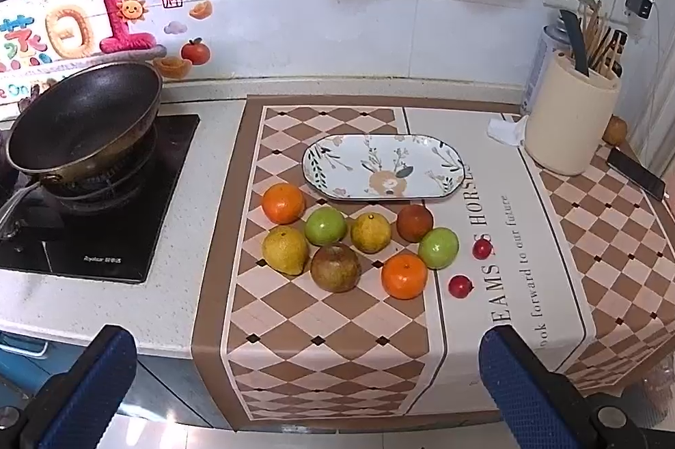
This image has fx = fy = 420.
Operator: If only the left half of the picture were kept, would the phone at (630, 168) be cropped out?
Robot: Yes.
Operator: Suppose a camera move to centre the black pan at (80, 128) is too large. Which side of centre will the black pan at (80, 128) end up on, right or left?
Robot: Right.
